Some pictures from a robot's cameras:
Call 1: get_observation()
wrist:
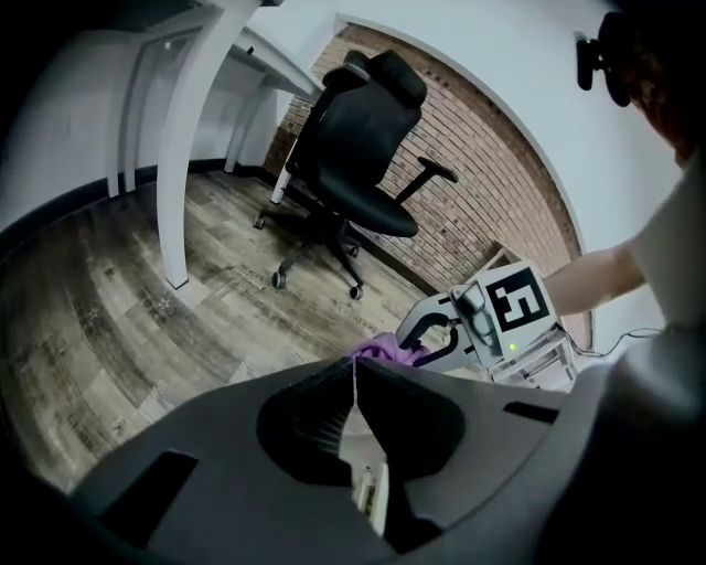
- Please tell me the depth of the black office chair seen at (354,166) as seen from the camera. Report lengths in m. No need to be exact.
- approx. 0.73 metres
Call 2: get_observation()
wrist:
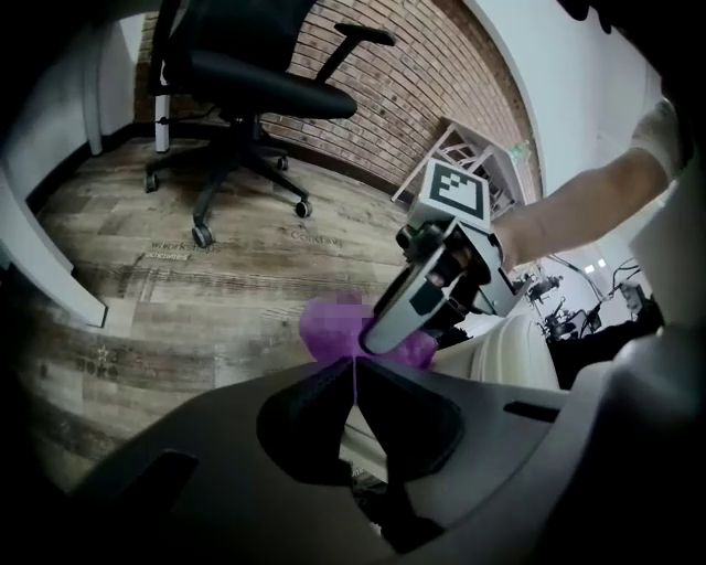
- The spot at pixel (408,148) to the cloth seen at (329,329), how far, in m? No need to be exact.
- approx. 1.34 metres
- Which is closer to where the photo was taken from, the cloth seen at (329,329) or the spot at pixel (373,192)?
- the cloth seen at (329,329)
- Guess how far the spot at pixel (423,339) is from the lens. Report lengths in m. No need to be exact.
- approx. 0.14 metres
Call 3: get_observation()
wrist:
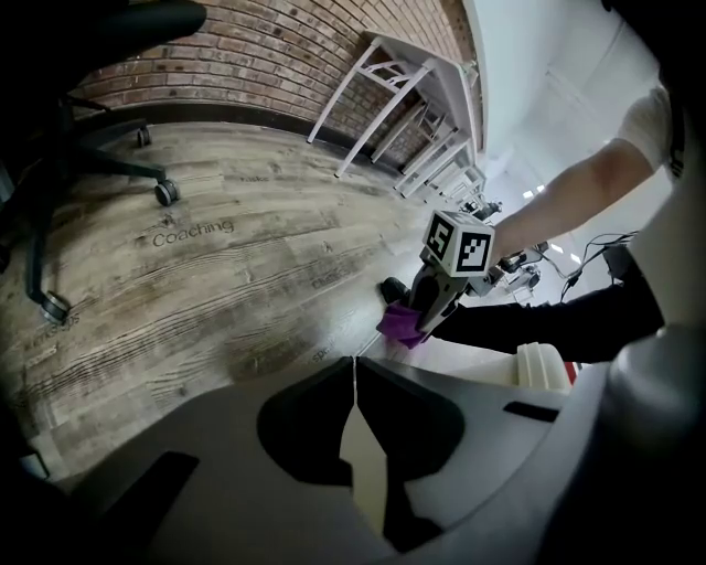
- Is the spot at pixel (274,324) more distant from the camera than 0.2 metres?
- yep
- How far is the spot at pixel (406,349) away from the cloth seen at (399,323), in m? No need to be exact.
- approx. 0.35 metres
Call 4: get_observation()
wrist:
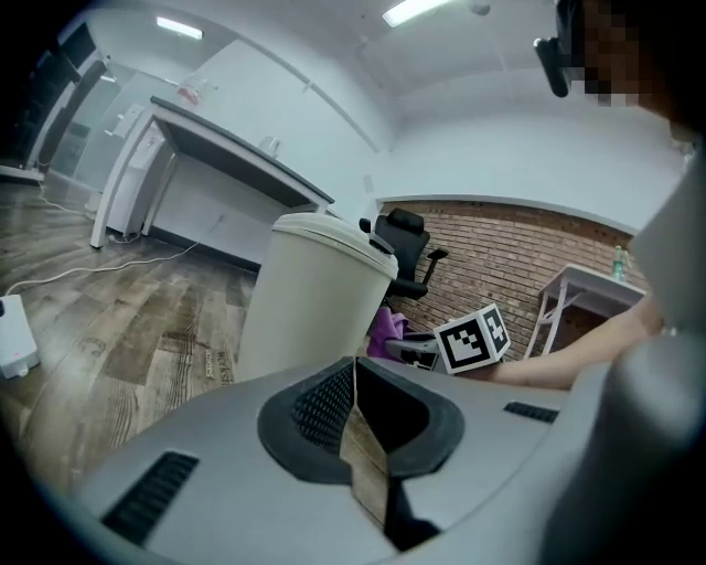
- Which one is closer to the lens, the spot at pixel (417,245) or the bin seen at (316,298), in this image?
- the bin seen at (316,298)
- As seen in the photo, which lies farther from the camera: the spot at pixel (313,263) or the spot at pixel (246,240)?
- the spot at pixel (246,240)
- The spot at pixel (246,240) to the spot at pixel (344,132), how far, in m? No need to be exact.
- approx. 1.66 metres
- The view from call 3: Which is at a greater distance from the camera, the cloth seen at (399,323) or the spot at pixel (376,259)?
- the spot at pixel (376,259)
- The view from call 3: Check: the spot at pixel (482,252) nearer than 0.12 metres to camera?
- nope
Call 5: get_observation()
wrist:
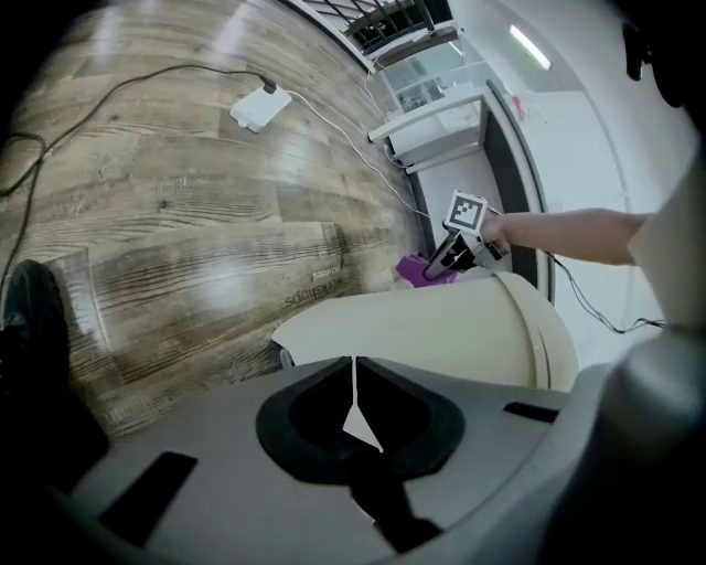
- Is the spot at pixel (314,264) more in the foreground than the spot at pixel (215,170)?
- nope
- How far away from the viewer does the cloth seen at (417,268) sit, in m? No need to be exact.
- approx. 0.37 metres
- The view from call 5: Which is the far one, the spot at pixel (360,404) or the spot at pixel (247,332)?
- the spot at pixel (247,332)
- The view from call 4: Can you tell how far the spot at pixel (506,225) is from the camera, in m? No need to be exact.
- approx. 1.07 metres
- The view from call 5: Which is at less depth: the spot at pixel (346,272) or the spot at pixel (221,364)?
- the spot at pixel (221,364)
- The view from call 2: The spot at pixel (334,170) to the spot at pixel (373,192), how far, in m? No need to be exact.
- approx. 0.32 metres
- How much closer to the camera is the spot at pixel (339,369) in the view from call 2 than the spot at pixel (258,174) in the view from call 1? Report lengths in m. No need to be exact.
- 1.05 metres
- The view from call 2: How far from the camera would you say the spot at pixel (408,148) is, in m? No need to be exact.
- approx. 0.99 metres
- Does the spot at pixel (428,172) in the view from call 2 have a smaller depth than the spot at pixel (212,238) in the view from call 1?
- yep
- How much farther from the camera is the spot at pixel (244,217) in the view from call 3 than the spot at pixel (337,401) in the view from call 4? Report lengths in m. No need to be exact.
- 0.32 metres
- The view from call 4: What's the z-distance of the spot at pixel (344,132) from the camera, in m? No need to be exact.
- approx. 1.65 metres
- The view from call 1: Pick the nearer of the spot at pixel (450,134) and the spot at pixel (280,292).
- the spot at pixel (280,292)
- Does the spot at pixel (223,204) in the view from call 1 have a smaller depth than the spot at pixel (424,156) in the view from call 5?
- yep
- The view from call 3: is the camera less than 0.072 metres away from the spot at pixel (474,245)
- nope
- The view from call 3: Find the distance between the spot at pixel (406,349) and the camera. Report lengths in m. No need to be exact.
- approx. 0.55 metres
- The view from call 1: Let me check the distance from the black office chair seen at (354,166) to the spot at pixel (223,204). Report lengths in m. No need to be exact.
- approx. 0.73 metres
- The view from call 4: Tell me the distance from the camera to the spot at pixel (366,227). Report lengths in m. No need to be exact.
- approx. 1.13 metres
